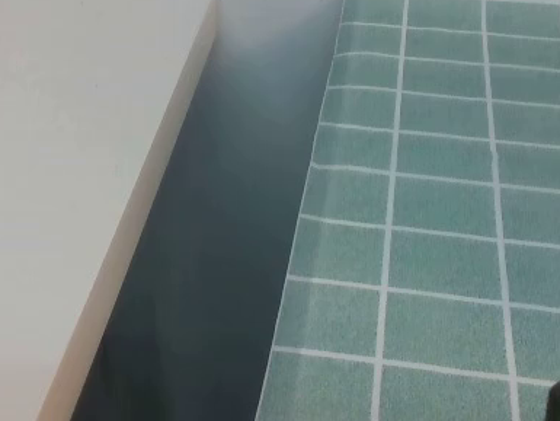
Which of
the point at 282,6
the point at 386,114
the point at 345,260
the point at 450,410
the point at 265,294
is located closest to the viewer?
the point at 450,410

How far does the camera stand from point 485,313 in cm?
36.0

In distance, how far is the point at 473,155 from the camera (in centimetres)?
45.7

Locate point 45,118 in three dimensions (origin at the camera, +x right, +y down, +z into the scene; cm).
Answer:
(-13.1, -5.1, 49.3)

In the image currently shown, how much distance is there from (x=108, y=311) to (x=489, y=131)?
0.732 feet

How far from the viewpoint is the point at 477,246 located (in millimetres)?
396

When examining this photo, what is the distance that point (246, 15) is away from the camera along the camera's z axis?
62.8cm

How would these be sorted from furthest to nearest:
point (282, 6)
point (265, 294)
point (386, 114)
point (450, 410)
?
point (265, 294) → point (282, 6) → point (386, 114) → point (450, 410)

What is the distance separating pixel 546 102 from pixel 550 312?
0.175 metres

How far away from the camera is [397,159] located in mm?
452

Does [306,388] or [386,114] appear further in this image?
[386,114]

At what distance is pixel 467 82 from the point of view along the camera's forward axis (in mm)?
517

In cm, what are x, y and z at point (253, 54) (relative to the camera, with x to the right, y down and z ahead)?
(-1.9, -11.5, 64.8)

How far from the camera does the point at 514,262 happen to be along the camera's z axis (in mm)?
387

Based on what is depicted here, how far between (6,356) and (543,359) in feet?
0.686

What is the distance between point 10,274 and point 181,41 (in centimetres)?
23.7

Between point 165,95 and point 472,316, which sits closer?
point 472,316

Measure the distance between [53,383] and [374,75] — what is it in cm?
28.0

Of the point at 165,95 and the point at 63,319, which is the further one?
the point at 165,95

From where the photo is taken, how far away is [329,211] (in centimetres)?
41.6

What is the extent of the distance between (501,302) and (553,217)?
69 millimetres

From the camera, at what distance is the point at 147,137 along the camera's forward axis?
18.87 inches

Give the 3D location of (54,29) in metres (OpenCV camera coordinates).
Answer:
(-0.149, -0.119, 0.581)
